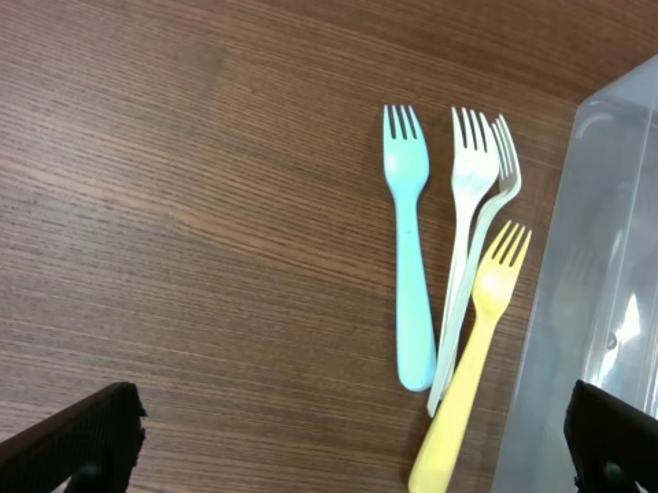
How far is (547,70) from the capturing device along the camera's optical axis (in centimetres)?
27.3

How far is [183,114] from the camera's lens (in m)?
0.234

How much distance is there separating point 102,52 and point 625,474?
0.874 feet

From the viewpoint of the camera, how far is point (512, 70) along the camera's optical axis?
26.9cm

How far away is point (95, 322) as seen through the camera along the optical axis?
21.9cm

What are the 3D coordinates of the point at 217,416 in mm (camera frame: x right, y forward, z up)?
(-55, 225, -85)

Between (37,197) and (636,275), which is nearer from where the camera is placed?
(37,197)

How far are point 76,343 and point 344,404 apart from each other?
0.443 ft

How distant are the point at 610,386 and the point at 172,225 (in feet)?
0.892

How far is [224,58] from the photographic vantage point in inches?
9.45

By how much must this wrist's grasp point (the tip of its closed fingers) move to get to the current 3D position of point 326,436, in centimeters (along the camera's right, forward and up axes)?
(-0.6, 13.7, -6.5)

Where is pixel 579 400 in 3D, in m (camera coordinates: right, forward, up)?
(0.051, 0.087, -0.031)

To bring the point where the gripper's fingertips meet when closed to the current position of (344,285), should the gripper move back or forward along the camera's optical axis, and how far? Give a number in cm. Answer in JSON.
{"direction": "forward", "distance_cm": 14.5}

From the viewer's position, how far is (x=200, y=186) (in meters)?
0.232

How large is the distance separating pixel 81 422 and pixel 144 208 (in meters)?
0.165

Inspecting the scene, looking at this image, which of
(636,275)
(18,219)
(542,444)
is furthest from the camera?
(636,275)

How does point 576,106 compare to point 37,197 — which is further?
point 576,106

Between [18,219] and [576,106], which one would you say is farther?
[576,106]

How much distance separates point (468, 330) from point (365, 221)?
86mm

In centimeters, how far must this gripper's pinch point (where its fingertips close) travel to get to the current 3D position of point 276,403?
14.6

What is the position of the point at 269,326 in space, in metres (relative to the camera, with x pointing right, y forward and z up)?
(-0.030, 0.232, -0.041)

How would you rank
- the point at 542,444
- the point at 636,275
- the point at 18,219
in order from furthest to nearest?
the point at 636,275 → the point at 542,444 → the point at 18,219

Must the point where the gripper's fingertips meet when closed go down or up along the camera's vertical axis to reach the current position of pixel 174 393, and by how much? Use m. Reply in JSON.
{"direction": "down", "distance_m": 0.038}

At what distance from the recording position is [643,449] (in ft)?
0.220

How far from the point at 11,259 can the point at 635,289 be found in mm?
348

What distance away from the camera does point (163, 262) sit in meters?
0.227

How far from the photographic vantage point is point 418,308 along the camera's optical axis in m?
0.239
